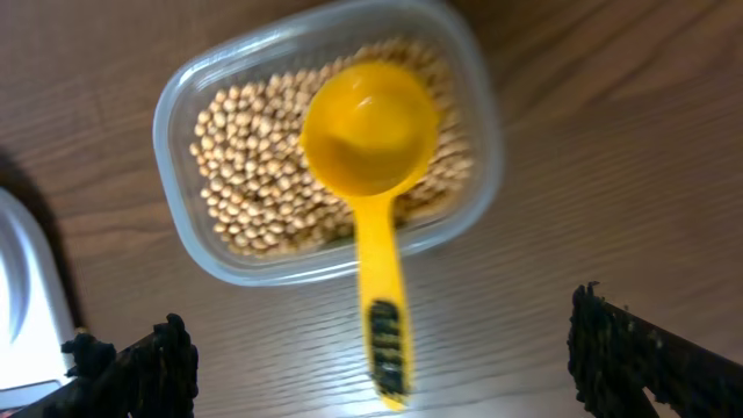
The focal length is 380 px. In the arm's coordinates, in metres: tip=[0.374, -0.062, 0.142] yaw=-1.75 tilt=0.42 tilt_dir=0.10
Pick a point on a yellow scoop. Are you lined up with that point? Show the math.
Yellow scoop: pixel (373, 117)
Where the gripper would land: (389, 282)
Error right in the picture ≈ -0.010 m
Error up in the picture ≈ 0.076 m
Picture right, in the arm's axes = (cos(yaw), sin(yaw)) = (cos(-1.75), sin(-1.75)) = (-0.178, -0.984)
Picture up, in the arm's axes = (-sin(yaw), cos(yaw)) = (0.984, -0.178)
Move = error right × picture right + error up × picture up = -0.010 × (-0.178, -0.984) + 0.076 × (0.984, -0.178) = (0.077, -0.004) m
Target = tip + move = (0.374, -0.062) + (0.077, -0.004) = (0.451, -0.066) m
Distance to move = √(0.077² + (-0.004)²) = 0.077 m
Lined up (within 0.02 m)? 0.077 ≥ 0.02, so no
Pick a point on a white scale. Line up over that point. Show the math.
White scale: pixel (37, 329)
Where the gripper would land: (389, 282)
Error right in the picture ≈ -0.251 m
Error up in the picture ≈ -0.056 m
Picture right, in the arm's axes = (cos(yaw), sin(yaw)) = (cos(-1.75), sin(-1.75)) = (-0.178, -0.984)
Picture up, in the arm's axes = (-sin(yaw), cos(yaw)) = (0.984, -0.178)
Move = error right × picture right + error up × picture up = -0.251 × (-0.178, -0.984) + (-0.056) × (0.984, -0.178) = (-0.010, 0.257) m
Target = tip + move = (0.374, -0.062) + (-0.010, 0.257) = (0.364, 0.195) m
Distance to move = √((-0.010)² + 0.257²) = 0.257 m
Lined up to begin with (within 0.02 m)? 0.257 ≥ 0.02, so no
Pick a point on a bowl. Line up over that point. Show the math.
Bowl: pixel (320, 35)
Where the gripper would land: (389, 282)
Error right in the picture ≈ -0.034 m
Error up in the picture ≈ 0.115 m
Picture right, in the arm's axes = (cos(yaw), sin(yaw)) = (cos(-1.75), sin(-1.75)) = (-0.178, -0.984)
Picture up, in the arm's axes = (-sin(yaw), cos(yaw)) = (0.984, -0.178)
Move = error right × picture right + error up × picture up = -0.034 × (-0.178, -0.984) + 0.115 × (0.984, -0.178) = (0.119, 0.013) m
Target = tip + move = (0.374, -0.062) + (0.119, 0.013) = (0.493, -0.049) m
Distance to move = √(0.119² + 0.013²) = 0.120 m
Lined up to begin with (within 0.02 m)? 0.120 ≥ 0.02, so no
